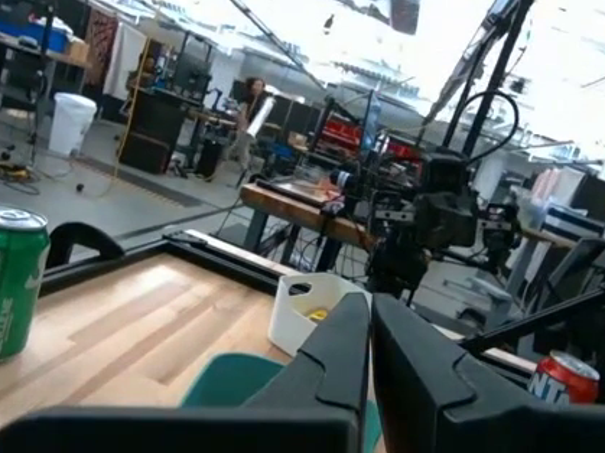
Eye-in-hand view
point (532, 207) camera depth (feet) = 12
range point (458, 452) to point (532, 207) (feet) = 13
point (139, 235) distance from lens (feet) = 12
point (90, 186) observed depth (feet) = 14
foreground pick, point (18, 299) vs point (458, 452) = point (458, 452)
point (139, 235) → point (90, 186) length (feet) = 4
